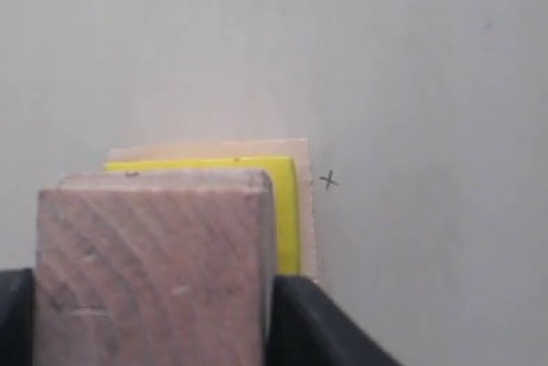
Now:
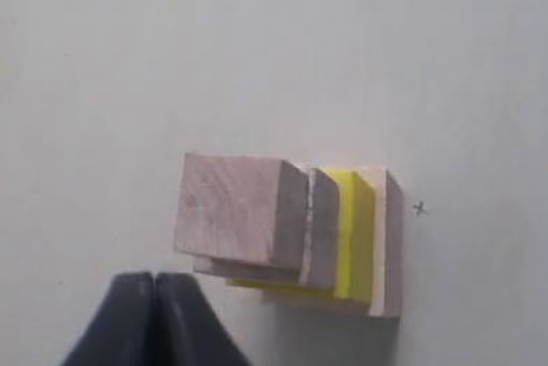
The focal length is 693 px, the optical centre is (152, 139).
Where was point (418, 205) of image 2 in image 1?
[327, 176]
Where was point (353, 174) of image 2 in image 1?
[290, 162]
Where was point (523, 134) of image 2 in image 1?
[445, 76]
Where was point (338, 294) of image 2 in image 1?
hidden
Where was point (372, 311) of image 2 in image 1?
hidden
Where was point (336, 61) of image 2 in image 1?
out of view
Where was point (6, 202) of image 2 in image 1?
out of view
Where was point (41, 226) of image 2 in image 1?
out of view
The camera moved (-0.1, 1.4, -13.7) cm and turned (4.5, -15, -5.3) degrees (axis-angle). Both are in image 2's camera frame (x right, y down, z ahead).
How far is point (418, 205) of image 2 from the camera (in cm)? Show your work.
Match in image 1: (327, 176)
Lens distortion: small
Without the rotation = (327, 176) rotated by (-4.5, 15, 5.3) degrees = (534, 265)
Disparity in x = 534 - 418 = 116 px
Pixels from centre = 534 - 152 = 382 px
Depth = (focal length · move right - pixels from centre · move ahead) / disparity = (693 · (-0.1) - 382 · (-13.7)) / 116 = (-69.3 - (-5233.4)) / 116 = 5164.1 / 116 = 44.5 cm
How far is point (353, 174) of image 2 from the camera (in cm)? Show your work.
Match in image 1: (290, 162)
Lens distortion: small
Without the rotation = (290, 162) rotated by (-4.5, 15, 5.3) degrees = (490, 245)
Disparity in x = 490 - 353 = 137 px
Pixels from centre = 490 - 152 = 338 px
Depth = (focal length · move right - pixels from centre · move ahead) / disparity = (693 · (-0.1) - 338 · (-13.7)) / 137 = (-69.3 - (-4630.6)) / 137 = 4561.3 / 137 = 33.3 cm
